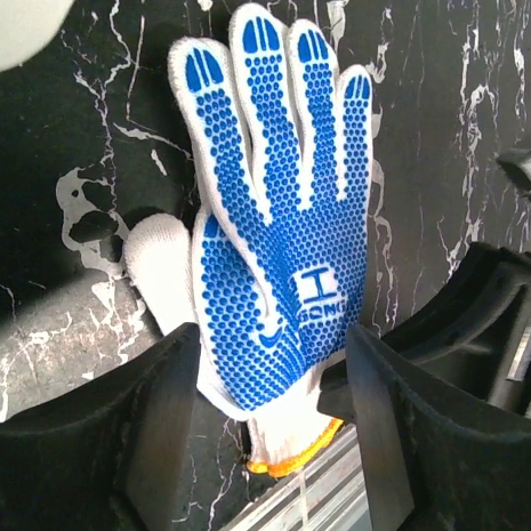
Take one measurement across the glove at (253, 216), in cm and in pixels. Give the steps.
Physical size ≈ 17.1 cm
Edge pixels: (219, 407), (288, 30)
Size in pixels = sqrt((288 - 219)^2 + (407 - 30)^2) = 383 px
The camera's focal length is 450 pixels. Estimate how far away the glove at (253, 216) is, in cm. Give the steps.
Depth = focal length * physical size / size in pixels = 450 * 17.1 / 383 = 20.1 cm
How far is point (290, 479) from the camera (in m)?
0.283
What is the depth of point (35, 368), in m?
0.159
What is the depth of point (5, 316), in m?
0.148
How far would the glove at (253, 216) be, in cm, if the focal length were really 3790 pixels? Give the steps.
Depth = focal length * physical size / size in pixels = 3790 * 17.1 / 383 = 169.2 cm
